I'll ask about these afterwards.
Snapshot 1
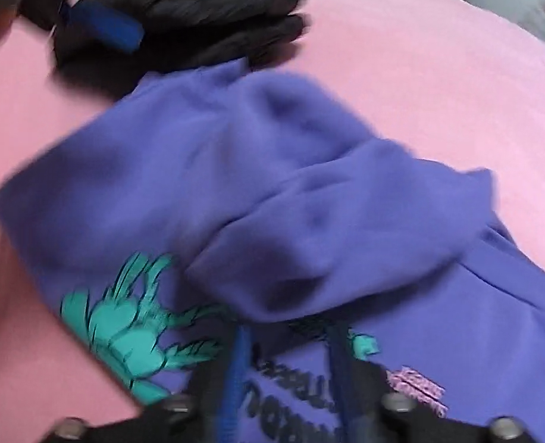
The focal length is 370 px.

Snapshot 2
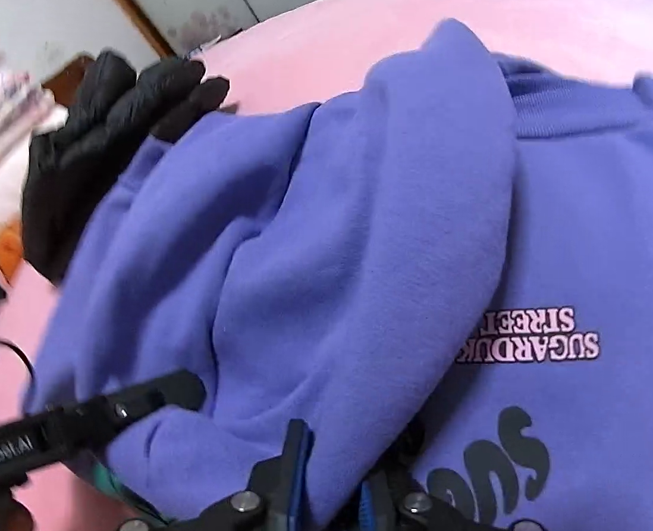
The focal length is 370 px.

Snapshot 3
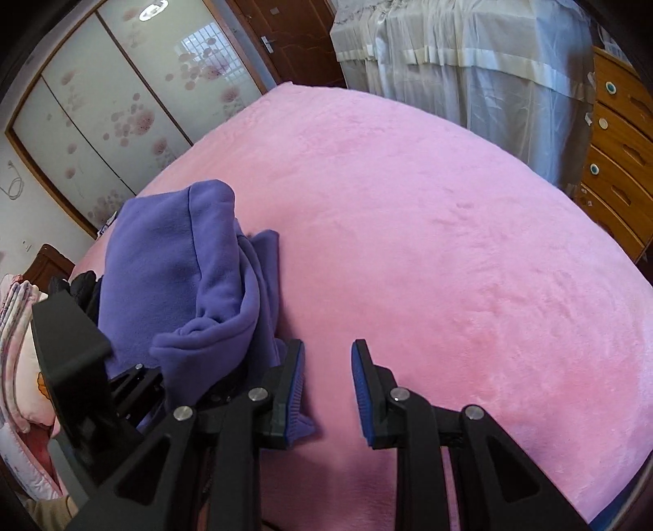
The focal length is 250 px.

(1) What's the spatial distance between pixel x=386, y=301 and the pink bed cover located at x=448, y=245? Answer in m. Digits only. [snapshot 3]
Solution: 0.075
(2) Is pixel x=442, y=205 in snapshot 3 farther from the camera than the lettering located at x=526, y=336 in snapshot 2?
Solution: Yes.
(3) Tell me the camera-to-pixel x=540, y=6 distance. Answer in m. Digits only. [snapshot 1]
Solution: 1.202
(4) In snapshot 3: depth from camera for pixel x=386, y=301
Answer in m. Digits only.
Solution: 0.191
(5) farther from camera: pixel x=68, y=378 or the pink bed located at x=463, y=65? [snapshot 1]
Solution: pink bed located at x=463, y=65
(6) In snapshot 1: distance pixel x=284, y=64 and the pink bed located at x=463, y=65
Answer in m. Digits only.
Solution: 0.363
